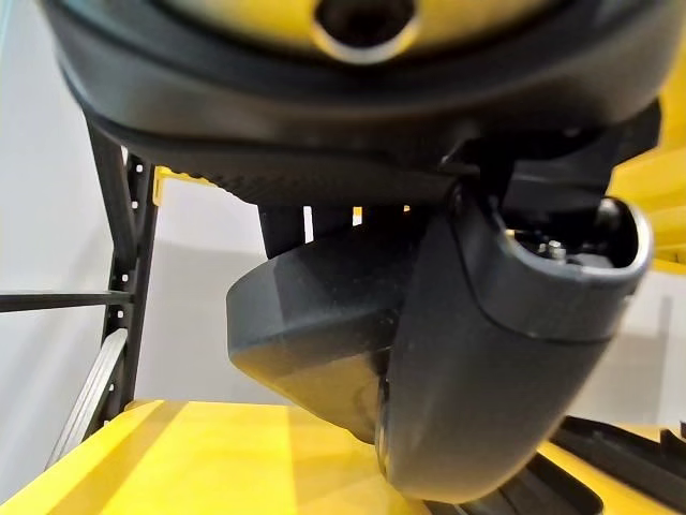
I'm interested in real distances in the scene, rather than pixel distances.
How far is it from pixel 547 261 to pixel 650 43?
1.33 inches

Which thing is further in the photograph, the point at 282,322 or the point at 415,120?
the point at 282,322

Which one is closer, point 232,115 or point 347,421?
point 232,115

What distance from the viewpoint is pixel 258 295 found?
0.100 metres

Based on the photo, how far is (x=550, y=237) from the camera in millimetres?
65

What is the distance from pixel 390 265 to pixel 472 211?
29 millimetres

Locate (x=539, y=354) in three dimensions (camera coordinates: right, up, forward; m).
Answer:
(0.035, -0.016, 0.063)

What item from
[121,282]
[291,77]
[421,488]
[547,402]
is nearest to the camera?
[291,77]

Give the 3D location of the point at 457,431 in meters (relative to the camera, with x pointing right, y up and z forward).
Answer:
(0.024, -0.039, 0.078)

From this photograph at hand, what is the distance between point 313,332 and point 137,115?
5.9 centimetres

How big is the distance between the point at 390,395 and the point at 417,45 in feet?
0.258

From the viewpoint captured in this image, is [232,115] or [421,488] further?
[421,488]

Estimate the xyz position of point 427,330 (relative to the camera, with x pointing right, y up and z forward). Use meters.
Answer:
(0.016, -0.014, 0.074)

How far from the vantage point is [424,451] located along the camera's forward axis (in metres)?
0.084

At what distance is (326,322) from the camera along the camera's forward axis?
8.6 cm

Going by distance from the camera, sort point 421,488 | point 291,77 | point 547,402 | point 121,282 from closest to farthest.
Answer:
1. point 291,77
2. point 547,402
3. point 421,488
4. point 121,282

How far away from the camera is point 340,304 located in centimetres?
8.7

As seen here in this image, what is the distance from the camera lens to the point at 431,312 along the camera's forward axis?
7.3 cm

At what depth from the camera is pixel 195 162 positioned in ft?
0.200

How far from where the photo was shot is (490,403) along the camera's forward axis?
71mm

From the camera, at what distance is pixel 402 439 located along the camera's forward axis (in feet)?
0.288

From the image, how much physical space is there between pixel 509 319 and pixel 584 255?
0.059 feet
